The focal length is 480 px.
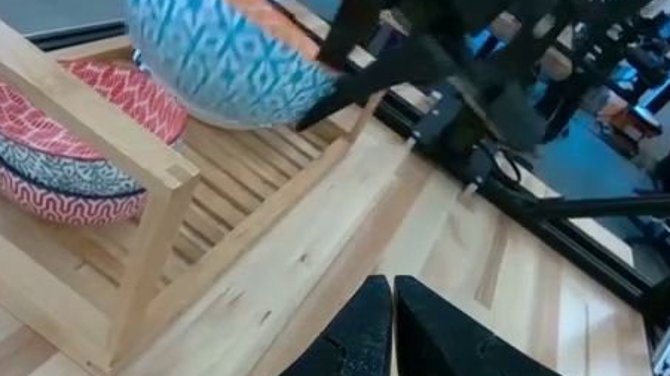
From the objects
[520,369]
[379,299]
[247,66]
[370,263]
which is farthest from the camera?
[370,263]

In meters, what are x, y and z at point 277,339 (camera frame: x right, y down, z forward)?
(-0.045, 0.118, 0.370)

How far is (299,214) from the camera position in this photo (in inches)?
19.26

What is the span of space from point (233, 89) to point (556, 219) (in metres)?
0.607

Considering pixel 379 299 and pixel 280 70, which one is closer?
pixel 379 299

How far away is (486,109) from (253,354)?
238 millimetres

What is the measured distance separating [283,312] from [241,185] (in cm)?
14.8

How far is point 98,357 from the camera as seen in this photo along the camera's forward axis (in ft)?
0.924

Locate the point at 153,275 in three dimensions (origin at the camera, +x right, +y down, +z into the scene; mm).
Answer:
(-92, 45, 245)

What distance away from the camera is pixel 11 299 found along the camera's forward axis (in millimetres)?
287

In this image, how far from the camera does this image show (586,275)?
69.4 cm

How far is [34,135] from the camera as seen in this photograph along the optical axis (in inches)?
11.45

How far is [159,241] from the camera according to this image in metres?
0.223

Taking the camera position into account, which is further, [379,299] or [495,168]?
[495,168]

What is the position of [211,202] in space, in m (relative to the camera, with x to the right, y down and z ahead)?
(-0.112, 0.014, 0.443)

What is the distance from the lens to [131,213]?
14.34 inches

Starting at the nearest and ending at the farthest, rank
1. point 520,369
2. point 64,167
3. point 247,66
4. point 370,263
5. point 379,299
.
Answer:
point 520,369 < point 379,299 < point 247,66 < point 64,167 < point 370,263

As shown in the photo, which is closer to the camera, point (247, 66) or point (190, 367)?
point (247, 66)

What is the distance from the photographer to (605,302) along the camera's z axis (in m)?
0.664

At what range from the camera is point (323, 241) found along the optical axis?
47.7cm

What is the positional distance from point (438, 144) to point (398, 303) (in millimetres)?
643

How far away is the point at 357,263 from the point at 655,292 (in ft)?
1.608

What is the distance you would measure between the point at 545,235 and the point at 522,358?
2.300 feet
